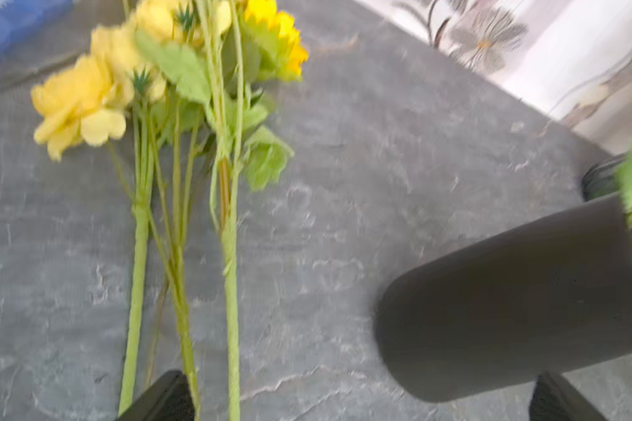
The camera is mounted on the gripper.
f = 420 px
camera image wise should i go up or down to be aiming at the blue pill box near column 0, row 12
[1] down
[2] up
2
For alignment with the black vase near column 575, row 290, would you move the gripper left or right?
[1] right
[2] left
1
What is the depth gap between the gripper fingertips and the blue pill box near column 0, row 12, along the approach direction only?
[1] 31.0 inches
[2] 17.1 inches
[3] 9.4 inches
3
